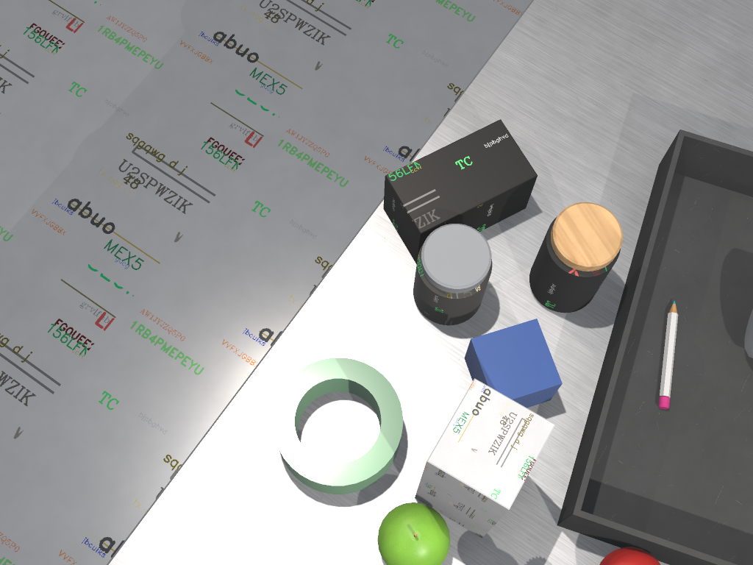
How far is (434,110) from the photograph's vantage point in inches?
71.51

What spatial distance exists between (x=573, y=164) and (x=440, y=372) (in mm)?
259

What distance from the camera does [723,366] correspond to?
98.6 centimetres

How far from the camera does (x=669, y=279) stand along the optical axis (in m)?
1.015

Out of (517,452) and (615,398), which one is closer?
(517,452)

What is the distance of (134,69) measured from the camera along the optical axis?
6.025 feet

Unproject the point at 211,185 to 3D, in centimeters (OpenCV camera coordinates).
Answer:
(-27.8, -16.4, 176.3)

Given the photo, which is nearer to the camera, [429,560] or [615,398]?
[429,560]

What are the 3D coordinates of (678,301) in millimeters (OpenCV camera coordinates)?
(291, 18, 1008)

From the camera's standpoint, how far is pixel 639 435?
963 mm

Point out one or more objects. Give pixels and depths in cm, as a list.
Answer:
- box (482, 458): 77.1 cm
- jar (452, 274): 90.7 cm

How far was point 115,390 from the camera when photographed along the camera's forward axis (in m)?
1.640

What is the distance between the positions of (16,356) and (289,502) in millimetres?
872

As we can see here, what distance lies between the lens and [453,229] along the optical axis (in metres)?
0.921

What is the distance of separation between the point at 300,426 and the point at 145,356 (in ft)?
2.478

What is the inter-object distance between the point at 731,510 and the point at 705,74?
0.451 m

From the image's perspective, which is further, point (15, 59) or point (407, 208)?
point (15, 59)

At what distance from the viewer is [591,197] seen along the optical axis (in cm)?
104.7
